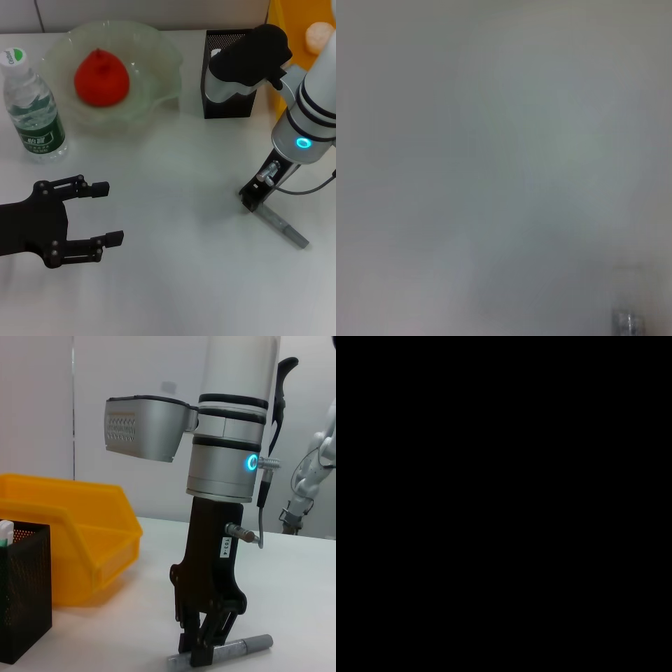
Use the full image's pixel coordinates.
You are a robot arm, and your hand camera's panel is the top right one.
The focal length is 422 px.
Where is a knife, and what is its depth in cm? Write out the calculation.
Position in the image: (628, 322)
Opposite edges: (612, 322), (644, 322)
Apparent size = 644 - 612 = 32 px
Actual size ~ 1.4 cm
Depth = focal length * actual size / apparent size = 422 * 1.4 / 32 = 18.5 cm
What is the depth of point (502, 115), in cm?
20.7
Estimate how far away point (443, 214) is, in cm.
20.0
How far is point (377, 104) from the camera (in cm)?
21.2
